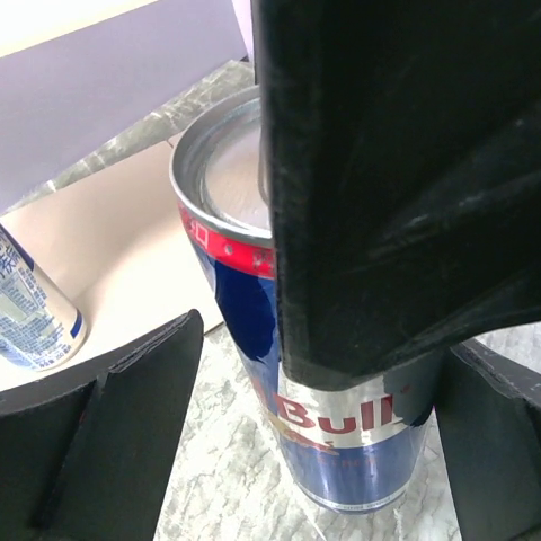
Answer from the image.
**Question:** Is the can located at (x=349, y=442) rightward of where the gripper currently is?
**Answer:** yes

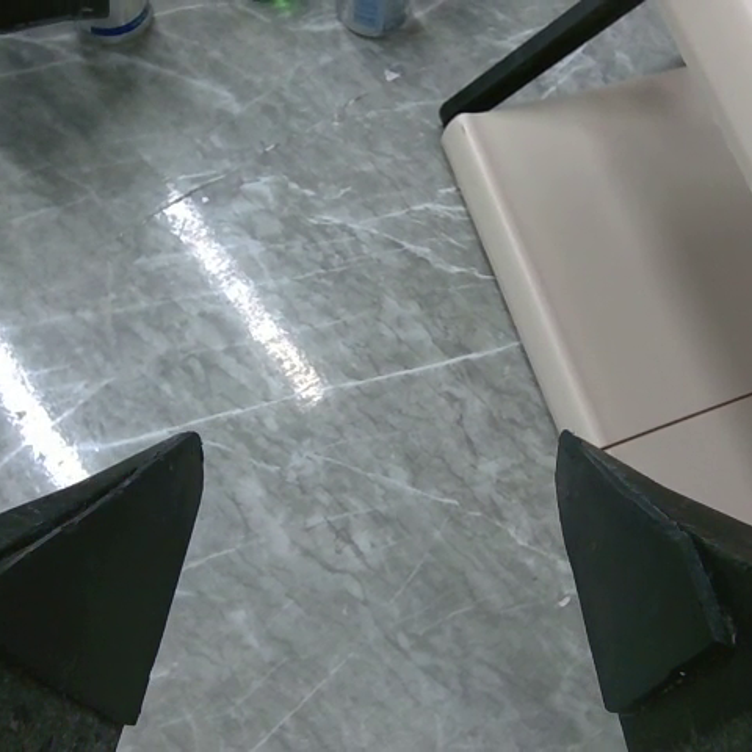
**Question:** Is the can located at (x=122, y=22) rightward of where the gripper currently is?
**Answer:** no

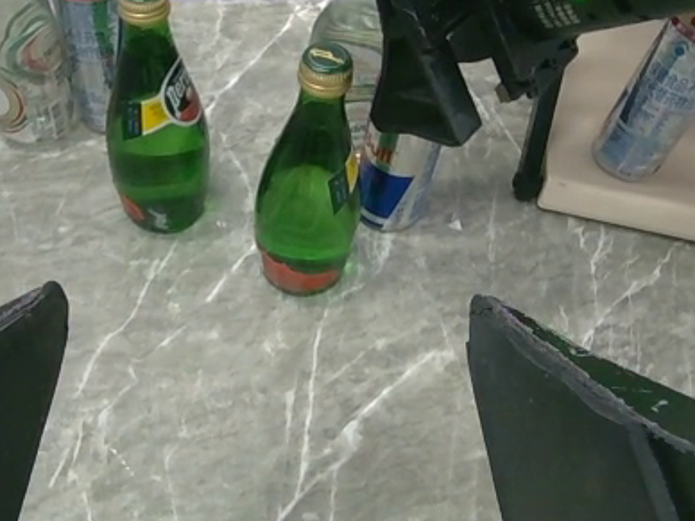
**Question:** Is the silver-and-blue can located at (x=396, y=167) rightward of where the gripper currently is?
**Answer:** yes

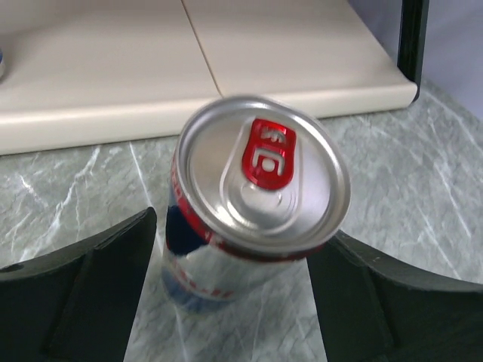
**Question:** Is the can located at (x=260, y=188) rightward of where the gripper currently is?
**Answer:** yes

